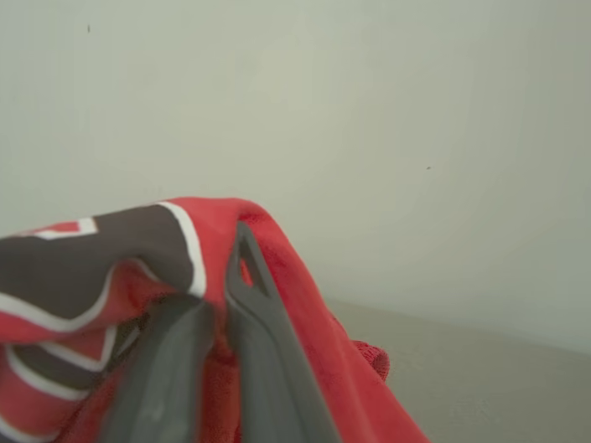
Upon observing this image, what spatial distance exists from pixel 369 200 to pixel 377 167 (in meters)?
0.058

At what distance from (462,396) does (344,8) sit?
514 mm

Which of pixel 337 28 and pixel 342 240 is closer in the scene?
pixel 337 28

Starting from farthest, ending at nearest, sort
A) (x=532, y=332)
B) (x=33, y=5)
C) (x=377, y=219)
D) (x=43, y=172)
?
1. (x=532, y=332)
2. (x=377, y=219)
3. (x=43, y=172)
4. (x=33, y=5)

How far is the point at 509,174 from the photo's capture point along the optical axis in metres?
0.723

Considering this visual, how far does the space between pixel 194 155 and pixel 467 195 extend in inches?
18.17

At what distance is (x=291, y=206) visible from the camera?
67.2 cm

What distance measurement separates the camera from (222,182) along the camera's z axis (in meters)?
0.634

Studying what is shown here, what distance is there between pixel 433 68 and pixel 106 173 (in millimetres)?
521

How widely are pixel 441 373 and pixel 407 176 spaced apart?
321 millimetres

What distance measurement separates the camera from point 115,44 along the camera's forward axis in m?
0.532

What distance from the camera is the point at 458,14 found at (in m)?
0.606

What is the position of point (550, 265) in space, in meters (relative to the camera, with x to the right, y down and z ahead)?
(0.474, 0.083, 0.814)

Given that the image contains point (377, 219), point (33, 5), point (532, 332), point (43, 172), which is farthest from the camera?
point (532, 332)

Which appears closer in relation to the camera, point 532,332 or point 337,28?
point 337,28

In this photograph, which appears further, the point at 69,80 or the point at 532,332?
the point at 532,332

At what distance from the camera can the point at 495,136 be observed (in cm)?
69.2

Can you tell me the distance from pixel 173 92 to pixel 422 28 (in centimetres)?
37.1

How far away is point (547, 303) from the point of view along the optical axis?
0.849 metres

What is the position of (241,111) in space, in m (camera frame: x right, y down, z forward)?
(-0.082, -0.165, 0.600)

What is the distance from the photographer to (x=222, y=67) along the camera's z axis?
0.572 metres

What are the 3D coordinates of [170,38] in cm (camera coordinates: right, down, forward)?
(-17.4, -25.8, 54.3)

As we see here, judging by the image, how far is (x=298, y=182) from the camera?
2.162ft
